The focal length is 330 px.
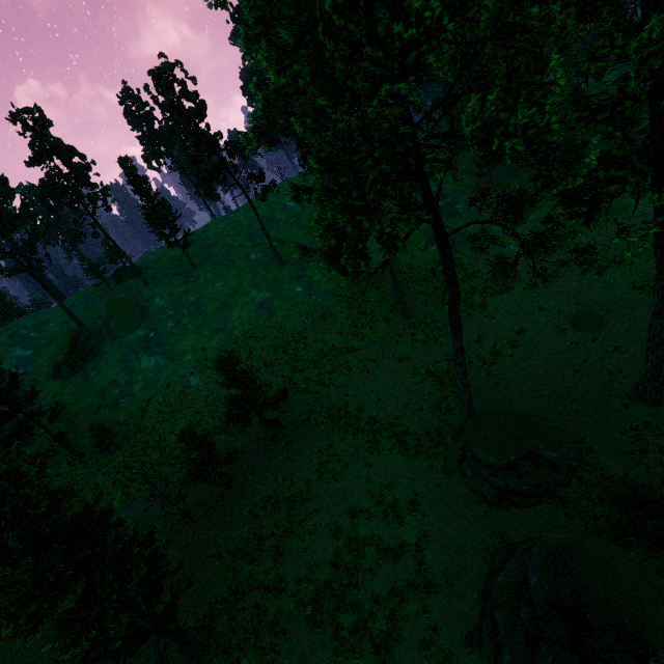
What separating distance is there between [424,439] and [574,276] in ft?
63.3

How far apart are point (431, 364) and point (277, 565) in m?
17.2

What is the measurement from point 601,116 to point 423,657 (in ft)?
70.7

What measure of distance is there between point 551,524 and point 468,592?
5.03 m

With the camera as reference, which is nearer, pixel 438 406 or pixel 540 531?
pixel 540 531

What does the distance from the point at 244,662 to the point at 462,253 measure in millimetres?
37709

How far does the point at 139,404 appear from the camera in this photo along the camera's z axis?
34344 millimetres

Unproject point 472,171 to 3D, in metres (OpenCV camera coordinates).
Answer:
(20.64, -23.54, 48.75)

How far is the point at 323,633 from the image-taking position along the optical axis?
1568 cm

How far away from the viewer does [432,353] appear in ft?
90.3

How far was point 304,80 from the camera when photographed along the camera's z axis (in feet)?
39.6

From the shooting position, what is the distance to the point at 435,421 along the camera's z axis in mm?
22969

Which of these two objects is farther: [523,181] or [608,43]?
[523,181]

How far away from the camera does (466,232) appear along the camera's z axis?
128 ft

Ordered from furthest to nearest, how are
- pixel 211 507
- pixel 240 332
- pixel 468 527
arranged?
pixel 240 332 > pixel 211 507 > pixel 468 527

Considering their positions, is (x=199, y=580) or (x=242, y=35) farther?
(x=199, y=580)

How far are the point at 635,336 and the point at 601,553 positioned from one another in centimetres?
1612

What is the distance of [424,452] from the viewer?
21.3 meters

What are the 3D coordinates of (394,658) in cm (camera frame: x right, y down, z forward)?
(270, 1401, 1426)

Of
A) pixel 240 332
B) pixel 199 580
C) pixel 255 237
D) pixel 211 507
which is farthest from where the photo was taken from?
pixel 255 237

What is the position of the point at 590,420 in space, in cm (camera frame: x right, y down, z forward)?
(1473, 505, 1889)

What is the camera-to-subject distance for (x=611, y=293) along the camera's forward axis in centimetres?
2497

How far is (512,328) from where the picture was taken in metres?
26.6
